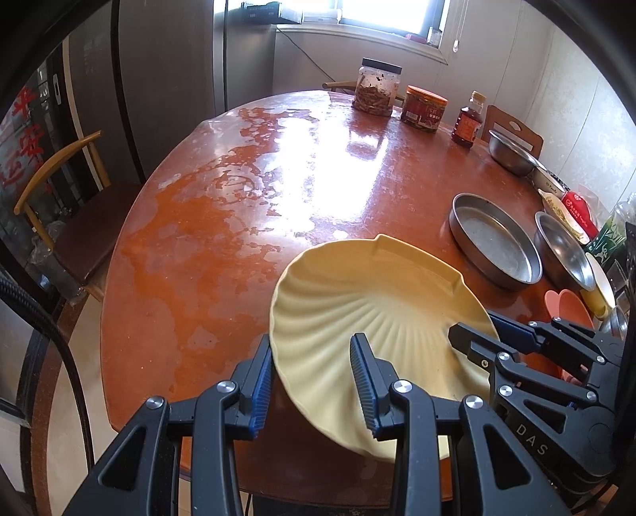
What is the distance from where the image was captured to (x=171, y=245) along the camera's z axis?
176 millimetres

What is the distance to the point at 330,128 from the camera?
1.165ft

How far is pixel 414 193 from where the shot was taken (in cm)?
26.2

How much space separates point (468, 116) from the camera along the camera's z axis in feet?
1.276

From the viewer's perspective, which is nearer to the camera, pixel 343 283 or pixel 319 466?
pixel 319 466

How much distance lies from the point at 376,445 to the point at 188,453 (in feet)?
0.308

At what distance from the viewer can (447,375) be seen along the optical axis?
0.129m

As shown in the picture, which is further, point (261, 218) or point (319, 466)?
point (261, 218)

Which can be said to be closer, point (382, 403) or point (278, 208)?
point (382, 403)

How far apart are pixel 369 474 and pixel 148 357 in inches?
5.94

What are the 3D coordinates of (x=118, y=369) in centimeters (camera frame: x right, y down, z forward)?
(-13.1, 6.1, 11.3)

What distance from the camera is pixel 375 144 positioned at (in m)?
0.339

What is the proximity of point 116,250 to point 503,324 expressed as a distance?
319 mm

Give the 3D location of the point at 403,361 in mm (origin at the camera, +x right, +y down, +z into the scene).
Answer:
(53, 51, 134)

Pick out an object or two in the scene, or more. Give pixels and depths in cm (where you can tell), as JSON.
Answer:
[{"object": "round red-brown table", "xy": [247, 206], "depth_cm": 21.2}, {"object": "bottle", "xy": [469, 120], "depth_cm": 39.2}, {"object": "wooden chair", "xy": [75, 206]}, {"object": "pale yellow shell-shaped plate", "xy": [369, 301], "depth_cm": 15.3}]

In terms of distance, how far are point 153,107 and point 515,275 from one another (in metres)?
1.136

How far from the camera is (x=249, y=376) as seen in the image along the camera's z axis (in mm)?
85

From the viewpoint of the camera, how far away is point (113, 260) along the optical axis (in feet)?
0.524
